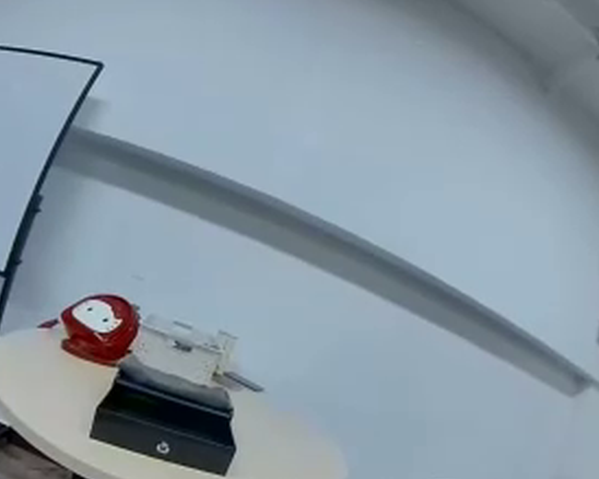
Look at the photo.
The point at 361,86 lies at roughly one hundred fifty-two centimetres from the camera.
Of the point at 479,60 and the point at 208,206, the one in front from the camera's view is the point at 208,206.
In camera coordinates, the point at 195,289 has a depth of one hundred thirty-two centimetres.
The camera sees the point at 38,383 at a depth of forty-seven centimetres.
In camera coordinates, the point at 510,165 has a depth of one hundred sixty-four centimetres.
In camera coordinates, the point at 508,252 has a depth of one hundred fifty-three centimetres.
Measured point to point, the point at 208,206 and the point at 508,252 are one hundred forty-two centimetres apart.
